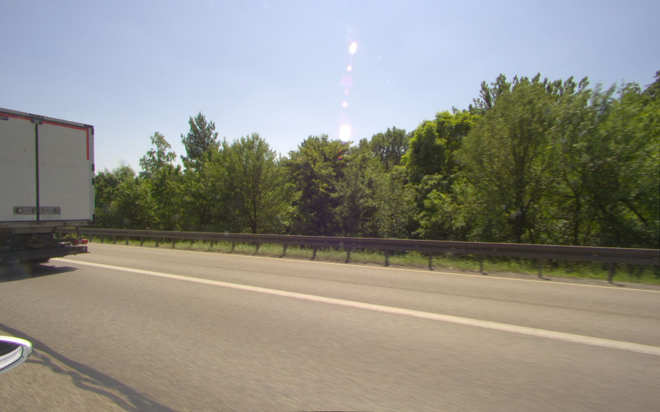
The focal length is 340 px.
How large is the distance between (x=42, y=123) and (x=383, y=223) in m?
15.6

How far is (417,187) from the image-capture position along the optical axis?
19.9 meters

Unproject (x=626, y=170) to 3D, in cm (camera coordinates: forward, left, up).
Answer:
(1114, -976, 134)

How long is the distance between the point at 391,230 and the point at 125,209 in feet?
77.5

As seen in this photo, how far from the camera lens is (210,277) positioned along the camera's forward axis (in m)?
8.06

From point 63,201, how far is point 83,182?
68cm

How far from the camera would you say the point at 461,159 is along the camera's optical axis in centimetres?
1338

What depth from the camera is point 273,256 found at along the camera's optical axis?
1215 cm

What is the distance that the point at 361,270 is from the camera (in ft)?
29.3

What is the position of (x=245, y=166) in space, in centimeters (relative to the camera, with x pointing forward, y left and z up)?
(2139, 535, 282)

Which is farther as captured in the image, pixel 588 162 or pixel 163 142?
pixel 163 142

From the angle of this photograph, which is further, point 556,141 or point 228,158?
point 228,158

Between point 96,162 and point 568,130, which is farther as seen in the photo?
point 568,130

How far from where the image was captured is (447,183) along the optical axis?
19496 millimetres

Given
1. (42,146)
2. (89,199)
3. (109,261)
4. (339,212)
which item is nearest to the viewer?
(42,146)

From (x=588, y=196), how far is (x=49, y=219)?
17.6 metres

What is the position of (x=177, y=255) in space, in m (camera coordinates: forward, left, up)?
(12.34, 5.60, -1.53)

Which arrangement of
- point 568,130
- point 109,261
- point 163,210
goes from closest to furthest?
point 109,261, point 568,130, point 163,210

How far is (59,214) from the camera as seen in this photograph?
339 inches

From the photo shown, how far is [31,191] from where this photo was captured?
319 inches

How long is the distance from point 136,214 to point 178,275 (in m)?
26.8

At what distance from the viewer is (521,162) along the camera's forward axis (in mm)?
12144

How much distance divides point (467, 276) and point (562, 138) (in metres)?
10.3
